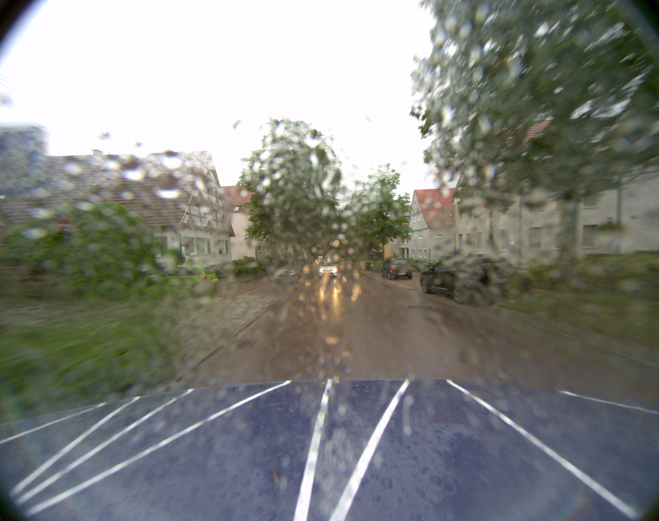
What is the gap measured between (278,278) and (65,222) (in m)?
9.82

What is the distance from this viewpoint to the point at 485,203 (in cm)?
647

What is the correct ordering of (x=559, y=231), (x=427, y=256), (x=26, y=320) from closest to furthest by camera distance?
(x=559, y=231)
(x=26, y=320)
(x=427, y=256)

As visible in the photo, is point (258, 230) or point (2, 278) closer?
point (2, 278)

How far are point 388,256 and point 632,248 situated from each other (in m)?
44.8

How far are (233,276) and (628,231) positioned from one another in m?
23.1

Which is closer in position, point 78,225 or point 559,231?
point 559,231

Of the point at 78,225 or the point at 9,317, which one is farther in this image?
the point at 78,225

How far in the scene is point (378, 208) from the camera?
2050 cm

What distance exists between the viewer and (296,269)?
16.8 m

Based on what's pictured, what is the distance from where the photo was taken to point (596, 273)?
744 cm

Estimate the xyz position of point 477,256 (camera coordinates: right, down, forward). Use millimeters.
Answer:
(10519, -470, 16567)

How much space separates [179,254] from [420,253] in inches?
1130

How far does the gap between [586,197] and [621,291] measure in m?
5.06

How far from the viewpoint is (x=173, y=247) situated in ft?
49.4

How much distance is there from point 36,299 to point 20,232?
2.74 meters

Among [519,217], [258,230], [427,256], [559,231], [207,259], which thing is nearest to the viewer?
[559,231]

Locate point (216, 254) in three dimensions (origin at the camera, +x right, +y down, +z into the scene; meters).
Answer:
(-10.18, -0.76, 20.66)

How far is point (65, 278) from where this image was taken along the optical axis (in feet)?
29.5

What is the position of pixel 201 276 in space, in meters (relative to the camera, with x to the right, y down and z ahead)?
(-6.78, 0.71, 12.19)

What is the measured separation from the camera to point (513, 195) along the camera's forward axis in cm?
621

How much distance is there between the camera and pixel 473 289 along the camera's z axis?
6792mm

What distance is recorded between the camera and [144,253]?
10.1 meters
